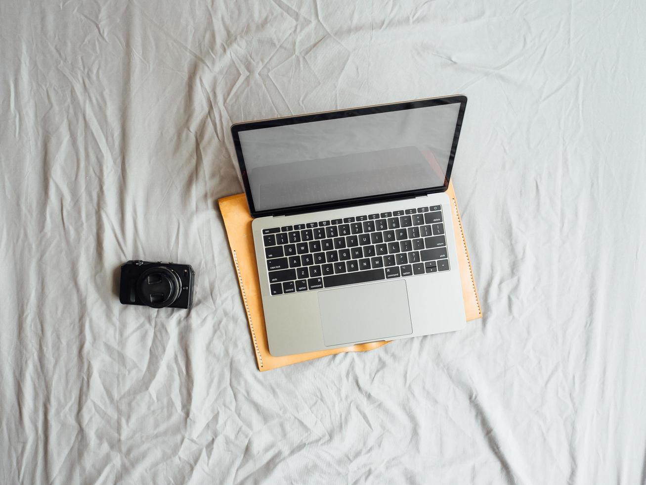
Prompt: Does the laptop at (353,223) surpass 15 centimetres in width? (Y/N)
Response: Y

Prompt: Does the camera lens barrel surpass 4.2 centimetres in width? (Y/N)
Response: Y

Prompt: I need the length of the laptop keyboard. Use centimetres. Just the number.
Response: 26.9

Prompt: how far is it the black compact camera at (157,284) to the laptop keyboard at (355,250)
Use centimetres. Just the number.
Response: 30.2

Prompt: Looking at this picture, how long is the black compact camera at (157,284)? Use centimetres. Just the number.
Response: 10.8

